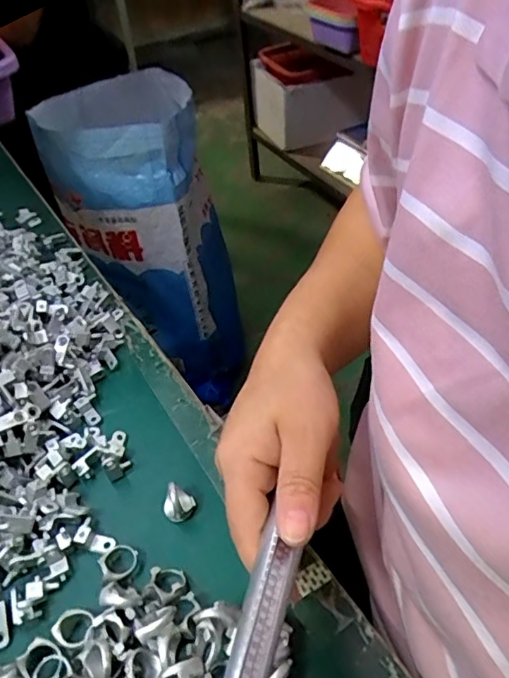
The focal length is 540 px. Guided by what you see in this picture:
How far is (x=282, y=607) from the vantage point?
0.232 m

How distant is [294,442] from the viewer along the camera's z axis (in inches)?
10.56

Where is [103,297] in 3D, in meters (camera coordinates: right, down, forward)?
(-0.134, -0.037, 0.482)

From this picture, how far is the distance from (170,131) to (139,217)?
0.151 m

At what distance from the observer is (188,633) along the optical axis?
11.20 inches

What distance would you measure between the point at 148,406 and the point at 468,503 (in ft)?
0.839

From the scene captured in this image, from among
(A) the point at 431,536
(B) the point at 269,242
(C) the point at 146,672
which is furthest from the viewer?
(B) the point at 269,242

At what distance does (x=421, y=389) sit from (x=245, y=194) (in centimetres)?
167.0

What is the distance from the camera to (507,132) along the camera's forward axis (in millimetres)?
183

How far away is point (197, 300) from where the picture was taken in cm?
108.1

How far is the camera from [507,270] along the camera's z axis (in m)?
0.186

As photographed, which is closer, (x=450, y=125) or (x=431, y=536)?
(x=450, y=125)

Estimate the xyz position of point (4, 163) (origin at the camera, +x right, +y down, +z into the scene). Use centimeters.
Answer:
(-33.8, -23.8, 73.6)

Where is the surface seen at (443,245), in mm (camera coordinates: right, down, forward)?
(74, -37, 213)

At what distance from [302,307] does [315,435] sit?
0.082m

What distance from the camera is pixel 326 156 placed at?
58.28 inches

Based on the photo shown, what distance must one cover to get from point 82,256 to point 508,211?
432mm

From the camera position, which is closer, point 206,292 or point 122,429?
point 122,429

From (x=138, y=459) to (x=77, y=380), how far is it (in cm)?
8.0

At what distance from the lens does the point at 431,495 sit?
22.2cm

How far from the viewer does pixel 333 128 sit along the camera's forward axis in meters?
1.454

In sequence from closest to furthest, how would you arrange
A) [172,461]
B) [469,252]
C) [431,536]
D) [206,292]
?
[469,252] → [431,536] → [172,461] → [206,292]

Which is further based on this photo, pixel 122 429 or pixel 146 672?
pixel 122 429
